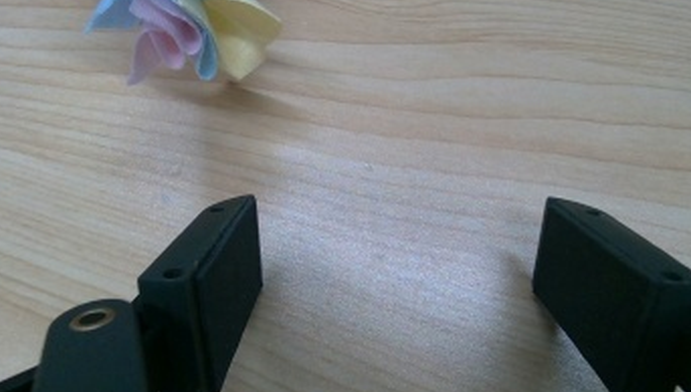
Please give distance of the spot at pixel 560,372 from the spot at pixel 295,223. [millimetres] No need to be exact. 70 mm
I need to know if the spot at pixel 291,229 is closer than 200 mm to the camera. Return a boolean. true
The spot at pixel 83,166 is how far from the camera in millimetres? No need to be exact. 123 mm
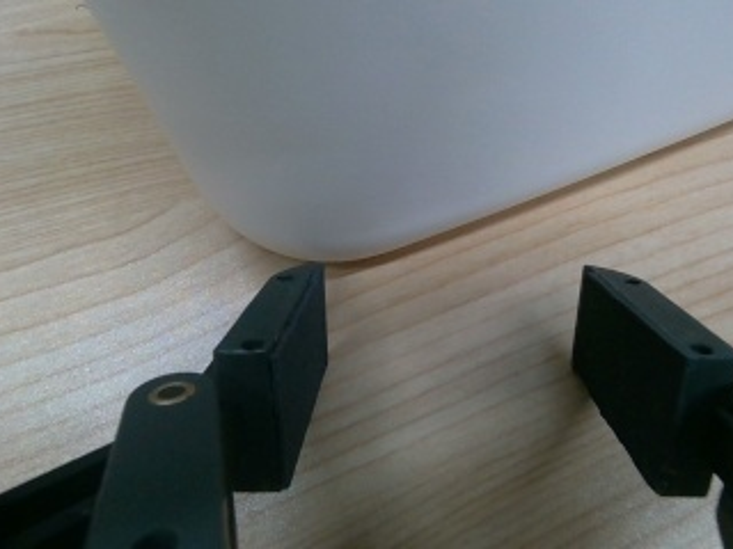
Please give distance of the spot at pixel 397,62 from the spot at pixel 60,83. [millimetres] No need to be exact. 136 mm
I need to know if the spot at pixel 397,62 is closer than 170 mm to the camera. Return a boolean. true
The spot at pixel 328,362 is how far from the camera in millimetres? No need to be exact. 110 mm
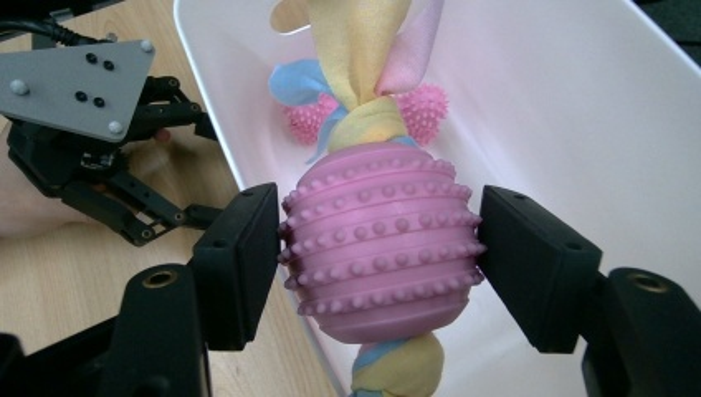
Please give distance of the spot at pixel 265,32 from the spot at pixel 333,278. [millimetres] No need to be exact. 191 mm
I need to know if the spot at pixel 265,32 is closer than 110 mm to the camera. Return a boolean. false
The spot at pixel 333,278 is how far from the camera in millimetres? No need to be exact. 74 mm
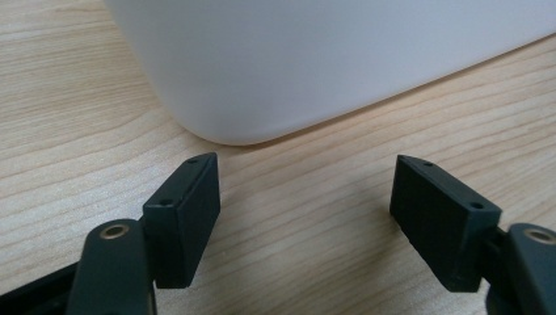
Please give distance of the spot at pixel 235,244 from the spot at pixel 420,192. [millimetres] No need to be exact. 62 mm
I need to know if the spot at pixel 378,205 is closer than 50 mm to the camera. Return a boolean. false
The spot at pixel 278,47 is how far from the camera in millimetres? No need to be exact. 75 mm
